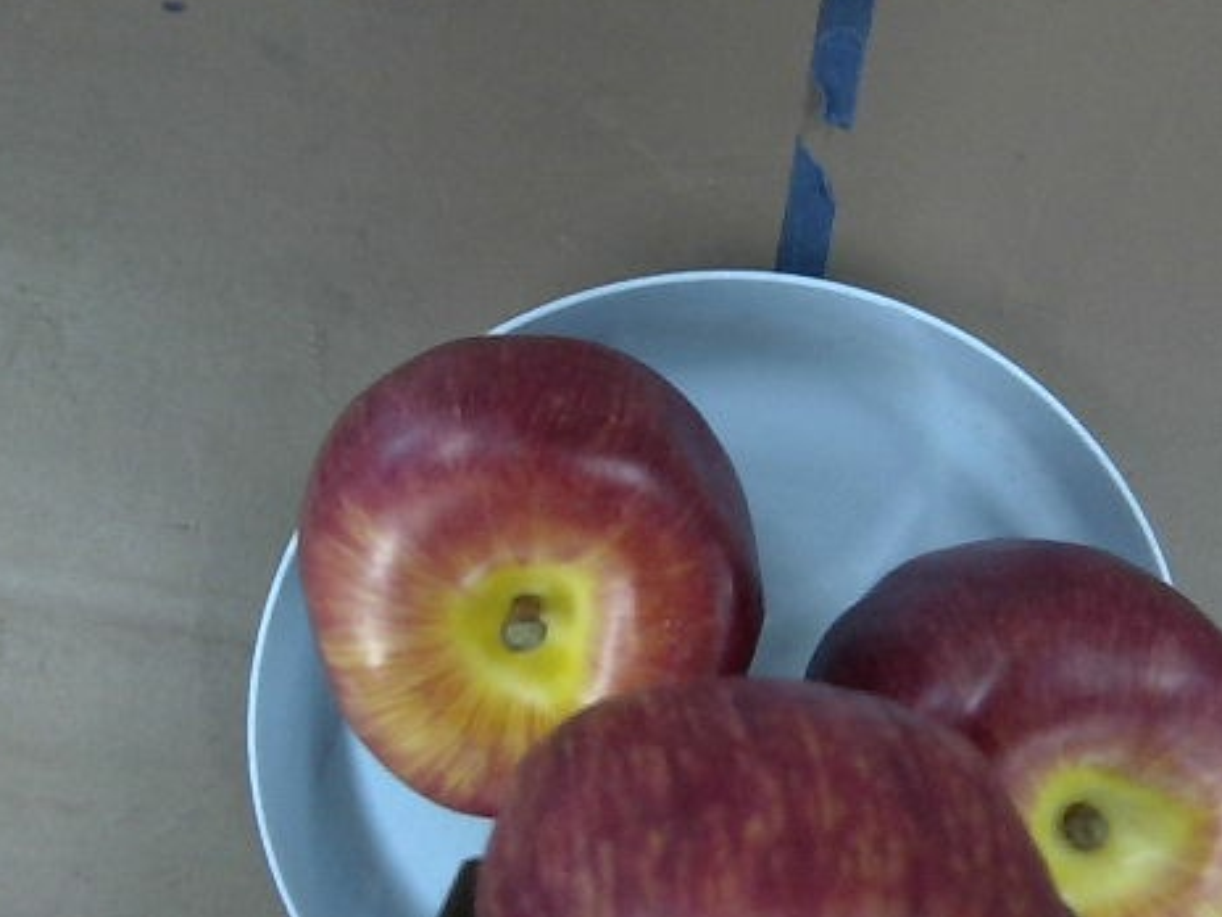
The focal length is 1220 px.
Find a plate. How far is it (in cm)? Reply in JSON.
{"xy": [888, 438], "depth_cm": 24.1}
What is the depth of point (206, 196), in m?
0.238
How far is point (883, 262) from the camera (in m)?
0.241
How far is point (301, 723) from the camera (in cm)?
24.3
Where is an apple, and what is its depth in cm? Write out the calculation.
Location: (525, 549)
Edge pixels: (322, 659), (714, 436)
Size in pixels = √((714 - 322)² + (659 - 436)²) = 451 px
Physical size ≈ 6.9 cm
Depth = focal length × physical size / size in pixels = 1220 × 6.9 / 451 = 18.7 cm
